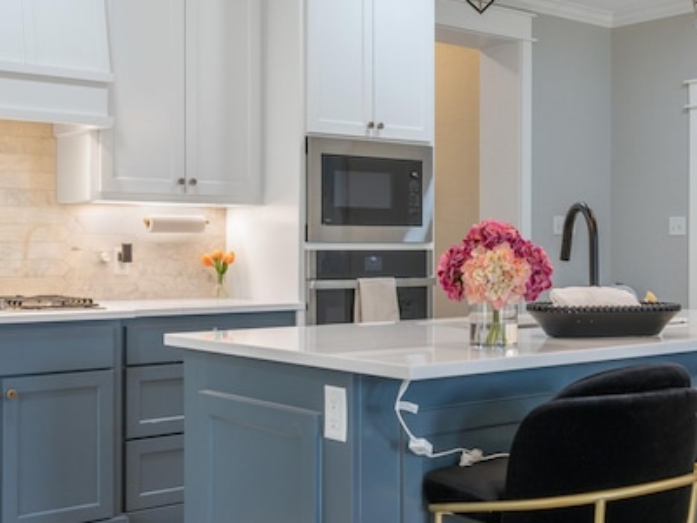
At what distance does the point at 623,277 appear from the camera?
21.2 ft

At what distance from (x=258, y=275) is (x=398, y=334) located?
76.3 inches

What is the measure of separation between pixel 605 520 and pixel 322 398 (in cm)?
67

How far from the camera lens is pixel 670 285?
625 centimetres

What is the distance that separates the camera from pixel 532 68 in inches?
239

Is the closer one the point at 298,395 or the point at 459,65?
the point at 298,395

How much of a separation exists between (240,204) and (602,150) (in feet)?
9.26

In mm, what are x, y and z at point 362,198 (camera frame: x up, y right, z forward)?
(283, 63, 4712)

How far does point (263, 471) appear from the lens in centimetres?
254

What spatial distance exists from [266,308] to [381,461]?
2.18m

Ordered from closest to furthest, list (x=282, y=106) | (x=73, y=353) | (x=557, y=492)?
1. (x=557, y=492)
2. (x=73, y=353)
3. (x=282, y=106)

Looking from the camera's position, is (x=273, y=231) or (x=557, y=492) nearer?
(x=557, y=492)

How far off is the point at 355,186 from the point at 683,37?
8.64 ft

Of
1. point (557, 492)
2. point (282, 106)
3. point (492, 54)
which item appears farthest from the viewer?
point (492, 54)

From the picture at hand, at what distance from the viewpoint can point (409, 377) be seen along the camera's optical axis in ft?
6.96

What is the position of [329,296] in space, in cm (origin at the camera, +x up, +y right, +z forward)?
(-15, -8, 461)

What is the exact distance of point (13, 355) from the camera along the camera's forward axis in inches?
147

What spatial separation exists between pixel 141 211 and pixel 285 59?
0.93 meters

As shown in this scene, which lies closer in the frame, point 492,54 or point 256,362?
point 256,362

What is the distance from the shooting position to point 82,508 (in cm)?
391

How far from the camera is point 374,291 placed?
15.3 feet

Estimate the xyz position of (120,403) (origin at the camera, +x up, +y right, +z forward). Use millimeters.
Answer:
(-542, -865, 4021)

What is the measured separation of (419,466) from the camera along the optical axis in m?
2.34
